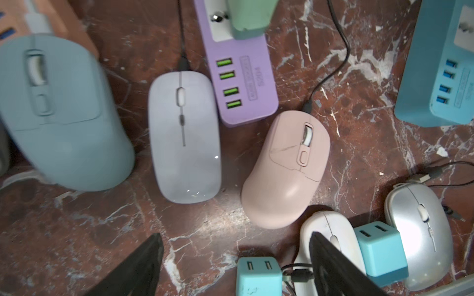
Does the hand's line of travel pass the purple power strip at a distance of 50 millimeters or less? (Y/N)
N
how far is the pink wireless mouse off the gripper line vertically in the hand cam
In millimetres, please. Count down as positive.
-11
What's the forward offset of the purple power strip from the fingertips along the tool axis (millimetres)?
78
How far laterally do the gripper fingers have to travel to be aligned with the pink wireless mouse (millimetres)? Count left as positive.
-41
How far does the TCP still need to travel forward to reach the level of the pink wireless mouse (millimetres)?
53
